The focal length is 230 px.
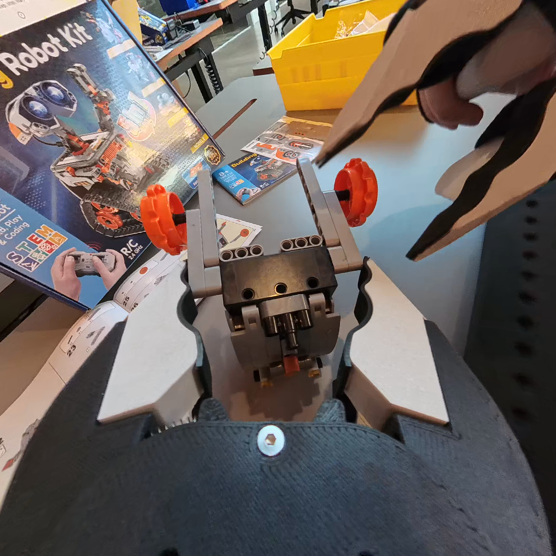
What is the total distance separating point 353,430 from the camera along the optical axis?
0.052 m

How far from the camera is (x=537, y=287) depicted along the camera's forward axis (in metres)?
0.179

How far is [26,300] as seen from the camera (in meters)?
0.357

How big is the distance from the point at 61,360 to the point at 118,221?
17.2 centimetres

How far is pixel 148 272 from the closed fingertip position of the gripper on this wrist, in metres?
0.237

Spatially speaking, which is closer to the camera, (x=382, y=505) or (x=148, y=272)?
(x=382, y=505)

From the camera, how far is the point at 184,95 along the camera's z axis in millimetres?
2795

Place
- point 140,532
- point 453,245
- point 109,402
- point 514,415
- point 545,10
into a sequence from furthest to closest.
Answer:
point 453,245
point 514,415
point 545,10
point 109,402
point 140,532

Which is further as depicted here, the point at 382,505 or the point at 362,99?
the point at 362,99

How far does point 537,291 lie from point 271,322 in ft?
0.697

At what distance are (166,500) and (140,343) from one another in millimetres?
48

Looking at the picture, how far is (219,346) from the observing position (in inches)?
9.41

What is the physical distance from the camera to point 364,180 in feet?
0.428

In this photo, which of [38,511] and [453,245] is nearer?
[38,511]

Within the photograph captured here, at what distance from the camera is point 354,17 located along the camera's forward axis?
0.473 m

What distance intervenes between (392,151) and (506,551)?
1.343ft

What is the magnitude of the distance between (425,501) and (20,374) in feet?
1.372

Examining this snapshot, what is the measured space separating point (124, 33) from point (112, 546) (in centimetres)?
48.1

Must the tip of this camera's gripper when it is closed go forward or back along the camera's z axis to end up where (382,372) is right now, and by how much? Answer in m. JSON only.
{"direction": "back", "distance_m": 0.085}

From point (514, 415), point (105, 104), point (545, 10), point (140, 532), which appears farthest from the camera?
point (105, 104)

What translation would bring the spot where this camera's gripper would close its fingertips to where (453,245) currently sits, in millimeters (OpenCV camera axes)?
(181, -19, 87)

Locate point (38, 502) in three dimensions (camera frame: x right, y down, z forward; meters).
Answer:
(-0.046, 0.043, 0.045)

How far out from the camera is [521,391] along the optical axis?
14.8 cm

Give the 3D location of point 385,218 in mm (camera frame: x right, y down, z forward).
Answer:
(129, -72, 281)

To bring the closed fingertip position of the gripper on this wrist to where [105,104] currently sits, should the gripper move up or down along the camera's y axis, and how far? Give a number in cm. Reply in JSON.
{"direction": "up", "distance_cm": 19.9}

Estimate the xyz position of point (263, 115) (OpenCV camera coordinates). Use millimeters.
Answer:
(-34, -372, 533)

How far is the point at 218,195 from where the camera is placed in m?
0.392
